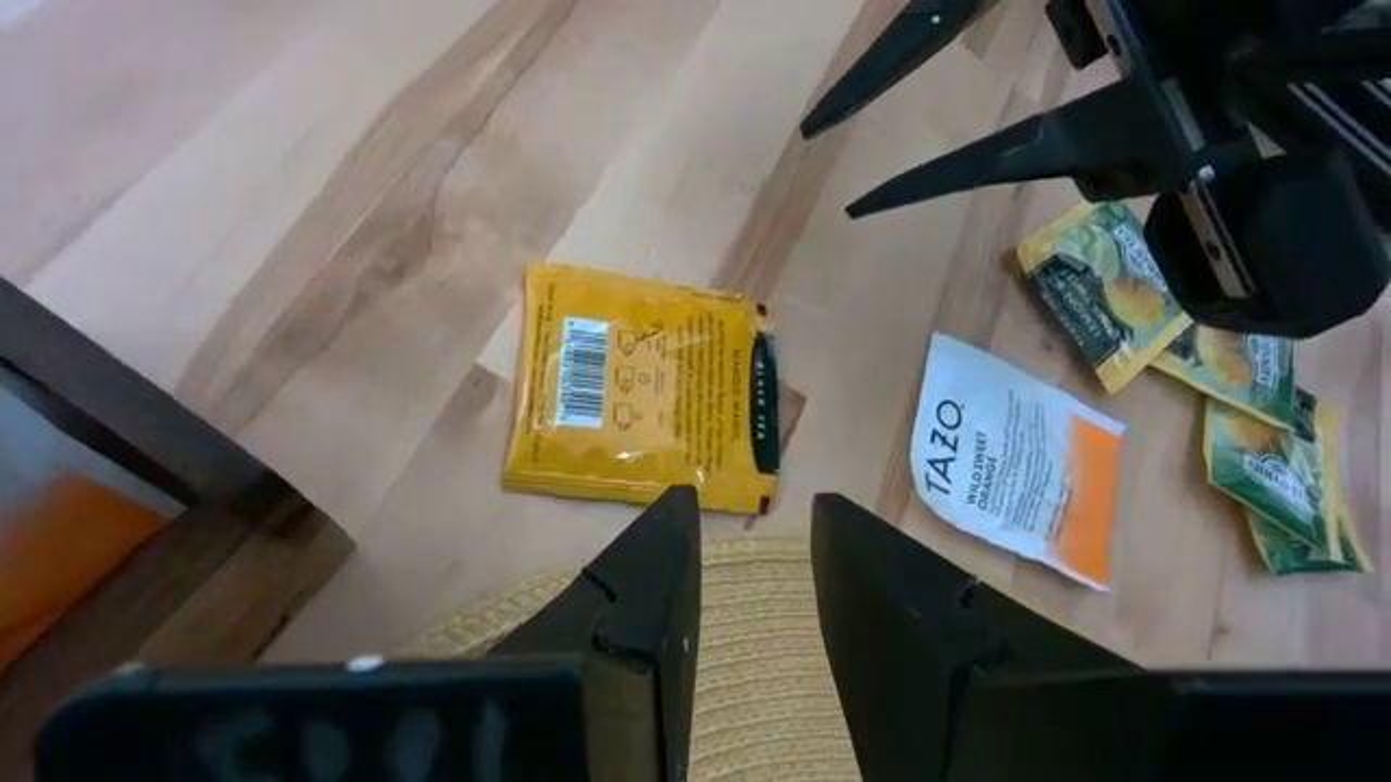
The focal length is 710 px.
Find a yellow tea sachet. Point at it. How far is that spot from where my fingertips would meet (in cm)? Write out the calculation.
Where the fingertips would meet: pixel (766, 520), depth ~ 11.0 cm
Yellow tea sachet: pixel (1089, 263), depth ~ 27.6 cm
Ahead = object depth - fingertip depth = 27.6 - 11.0 = 16.6 cm
Right of the fingertips ~ 14.3 cm
Down from the fingertips ~ -7.2 cm
Straight-line distance = sqrt(ahead**2 + right**2 + down**2) = sqrt(16.6**2 + 14.3**2 + (-7.2)**2) = 23.1 cm
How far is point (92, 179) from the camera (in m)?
0.163
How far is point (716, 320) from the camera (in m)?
0.208
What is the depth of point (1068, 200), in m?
0.291
